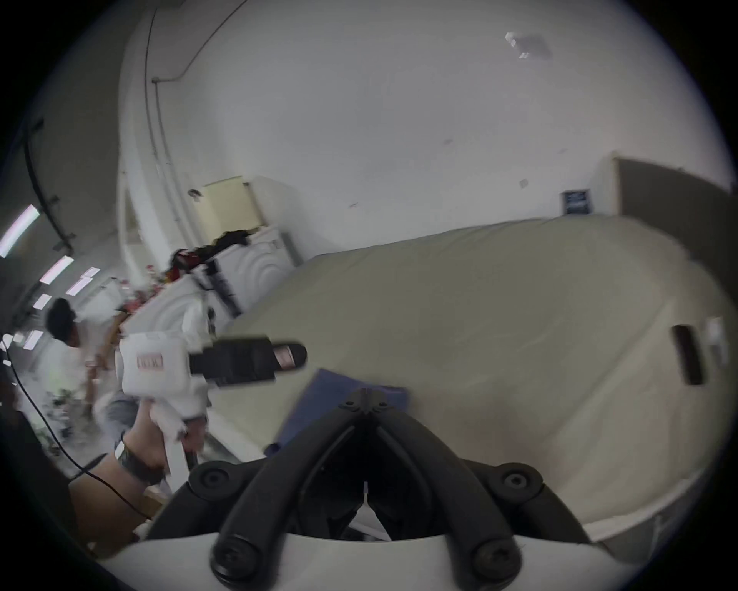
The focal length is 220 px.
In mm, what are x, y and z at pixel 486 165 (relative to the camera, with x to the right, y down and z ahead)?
(595, -658, 874)

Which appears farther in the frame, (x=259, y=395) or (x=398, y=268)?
(x=398, y=268)

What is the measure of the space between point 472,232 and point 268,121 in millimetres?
1528

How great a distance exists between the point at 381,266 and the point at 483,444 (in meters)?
0.761

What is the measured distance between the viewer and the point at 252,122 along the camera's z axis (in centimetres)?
113.4

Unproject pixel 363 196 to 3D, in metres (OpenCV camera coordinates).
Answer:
(-0.037, -0.595, 1.227)

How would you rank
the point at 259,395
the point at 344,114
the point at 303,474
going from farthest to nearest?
the point at 344,114 > the point at 259,395 > the point at 303,474

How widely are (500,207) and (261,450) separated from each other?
53.31 inches

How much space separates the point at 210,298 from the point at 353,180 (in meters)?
1.060

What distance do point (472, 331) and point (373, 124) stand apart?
116.2 centimetres

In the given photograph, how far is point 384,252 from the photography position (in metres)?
1.076

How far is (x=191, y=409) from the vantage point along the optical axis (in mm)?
158

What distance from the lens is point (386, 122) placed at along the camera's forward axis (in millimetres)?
933

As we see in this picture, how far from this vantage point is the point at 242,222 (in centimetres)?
138.1

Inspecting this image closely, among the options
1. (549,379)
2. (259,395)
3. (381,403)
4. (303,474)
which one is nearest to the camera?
(303,474)

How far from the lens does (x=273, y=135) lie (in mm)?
1161

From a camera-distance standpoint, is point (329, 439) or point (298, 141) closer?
point (329, 439)

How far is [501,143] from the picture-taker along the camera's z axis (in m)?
0.779

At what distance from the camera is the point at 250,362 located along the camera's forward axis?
0.186 meters

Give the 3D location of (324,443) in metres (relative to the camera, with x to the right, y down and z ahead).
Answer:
(-0.015, 0.050, 0.062)

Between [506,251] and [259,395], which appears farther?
[506,251]

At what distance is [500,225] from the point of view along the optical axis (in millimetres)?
893

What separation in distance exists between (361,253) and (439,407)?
97.9 centimetres
